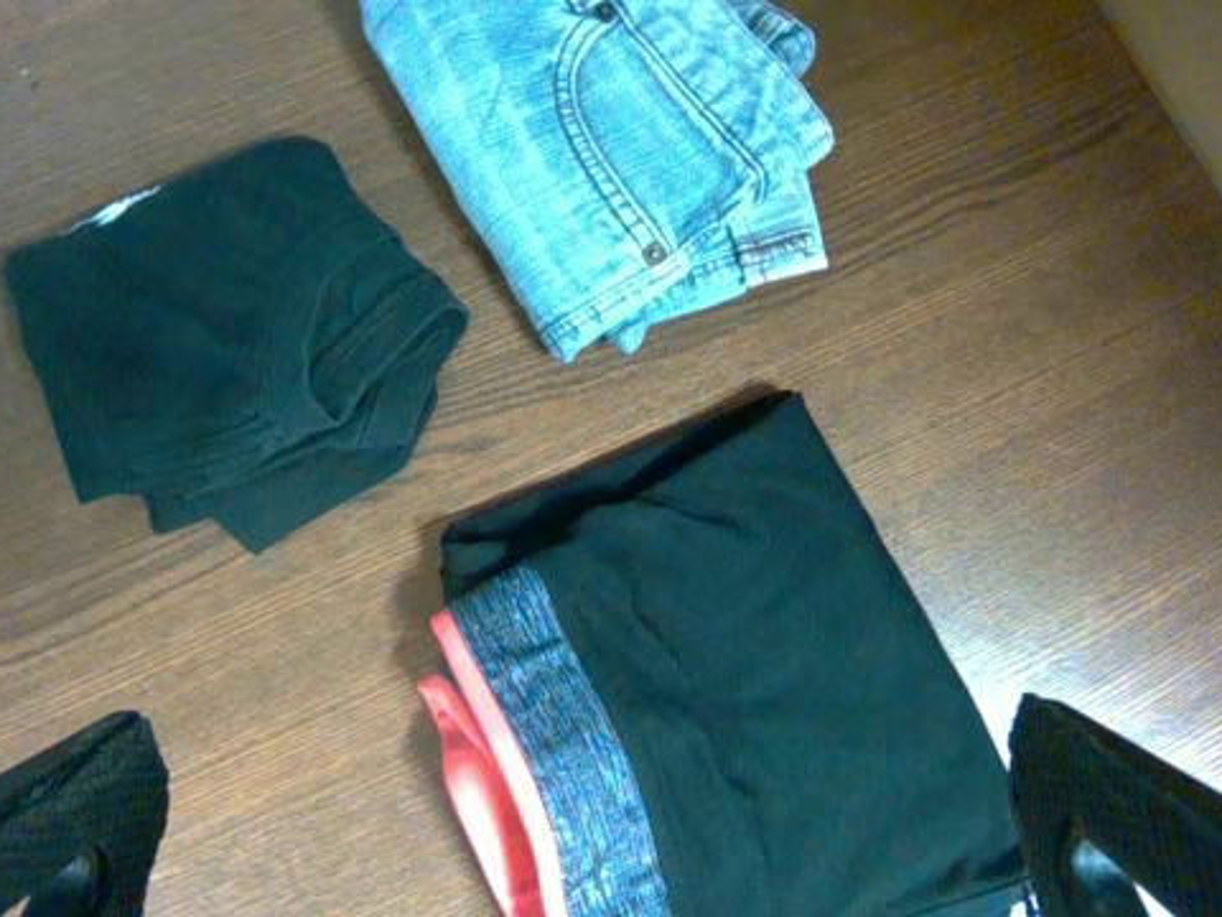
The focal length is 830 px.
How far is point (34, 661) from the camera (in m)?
0.343
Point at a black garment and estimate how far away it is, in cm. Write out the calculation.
Position in the image: (240, 322)
Edges: (60, 437), (421, 267)
Span in pixels = √((421 − 60)² + (437 − 267)²) = 399 px
Real span ≈ 16.3 cm
Distance = focal length × real span / span in pixels = 830 × 16.3 / 399 = 33.9 cm
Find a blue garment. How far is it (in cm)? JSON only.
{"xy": [625, 128], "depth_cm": 35.1}
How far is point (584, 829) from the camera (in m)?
0.292
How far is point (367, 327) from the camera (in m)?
0.342
